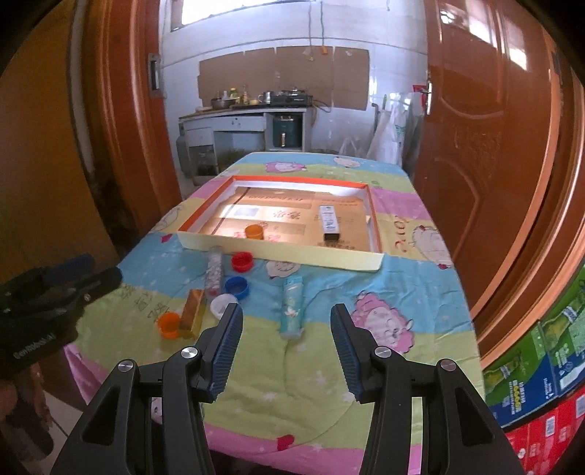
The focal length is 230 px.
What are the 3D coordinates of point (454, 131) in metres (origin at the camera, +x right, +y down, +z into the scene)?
(0.628, -0.449, 0.591)

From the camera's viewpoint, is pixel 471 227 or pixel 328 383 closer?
pixel 328 383

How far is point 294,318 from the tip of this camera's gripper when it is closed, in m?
0.10

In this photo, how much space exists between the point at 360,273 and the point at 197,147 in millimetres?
2190

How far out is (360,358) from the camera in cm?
7.2

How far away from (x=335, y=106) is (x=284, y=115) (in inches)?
22.49

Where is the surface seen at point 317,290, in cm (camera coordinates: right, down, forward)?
(3.5, 4.8, 26.6)

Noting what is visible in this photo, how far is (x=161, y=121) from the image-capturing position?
0.35 m

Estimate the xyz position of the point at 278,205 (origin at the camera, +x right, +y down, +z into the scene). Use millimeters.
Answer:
(-18, -85, 422)

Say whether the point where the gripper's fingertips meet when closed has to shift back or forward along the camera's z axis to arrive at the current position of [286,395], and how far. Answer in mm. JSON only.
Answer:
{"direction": "forward", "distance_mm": 42}

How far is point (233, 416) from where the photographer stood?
0.504 feet

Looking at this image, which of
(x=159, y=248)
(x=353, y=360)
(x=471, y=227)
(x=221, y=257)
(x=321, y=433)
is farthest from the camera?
(x=471, y=227)

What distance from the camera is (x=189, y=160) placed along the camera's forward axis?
2.04 meters

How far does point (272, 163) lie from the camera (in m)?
0.65

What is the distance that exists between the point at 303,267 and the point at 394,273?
0.12 meters

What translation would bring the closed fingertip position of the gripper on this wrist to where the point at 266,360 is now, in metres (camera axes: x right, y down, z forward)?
(-0.022, 0.070, 0.071)

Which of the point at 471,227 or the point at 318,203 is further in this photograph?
the point at 471,227

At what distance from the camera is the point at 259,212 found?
15.80 inches

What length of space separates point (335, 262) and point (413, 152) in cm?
163.2

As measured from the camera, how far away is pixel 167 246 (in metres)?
0.34

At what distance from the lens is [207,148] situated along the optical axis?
193.8cm

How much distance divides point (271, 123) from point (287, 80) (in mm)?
600

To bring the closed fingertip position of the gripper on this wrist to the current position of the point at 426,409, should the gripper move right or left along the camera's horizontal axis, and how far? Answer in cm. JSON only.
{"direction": "right", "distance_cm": 5.0}

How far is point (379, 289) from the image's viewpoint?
0.26 metres

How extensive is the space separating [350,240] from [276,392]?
243 mm

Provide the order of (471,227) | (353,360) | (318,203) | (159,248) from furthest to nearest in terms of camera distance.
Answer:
(471,227) > (318,203) > (159,248) > (353,360)

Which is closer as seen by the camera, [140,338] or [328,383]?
[328,383]
